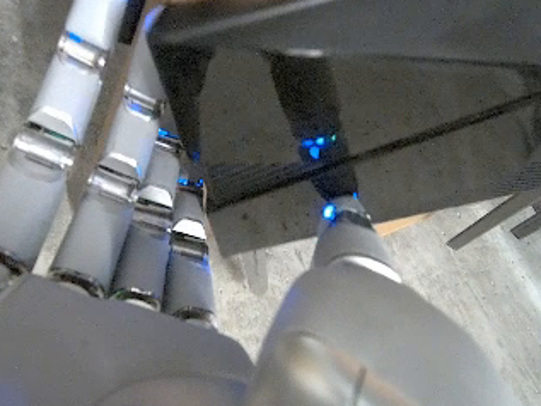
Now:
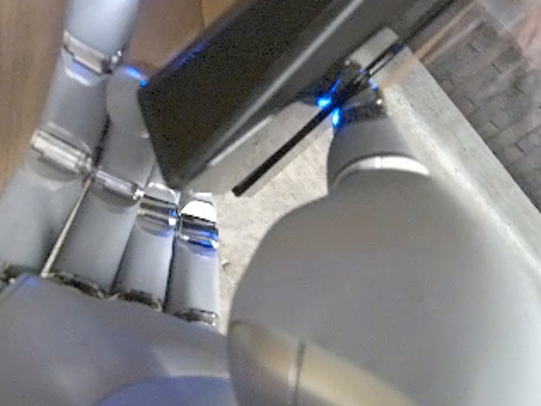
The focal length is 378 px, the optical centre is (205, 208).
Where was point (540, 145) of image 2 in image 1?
out of view
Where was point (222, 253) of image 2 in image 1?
hidden
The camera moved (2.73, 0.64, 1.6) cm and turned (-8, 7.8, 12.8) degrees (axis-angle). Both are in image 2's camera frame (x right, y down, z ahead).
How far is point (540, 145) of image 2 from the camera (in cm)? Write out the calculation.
Same point in image 1: out of view, so can't triangulate
Depth: about 57.8 cm
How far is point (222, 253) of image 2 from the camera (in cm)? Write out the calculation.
Same point in image 1: hidden, so can't triangulate
Depth: about 35.3 cm
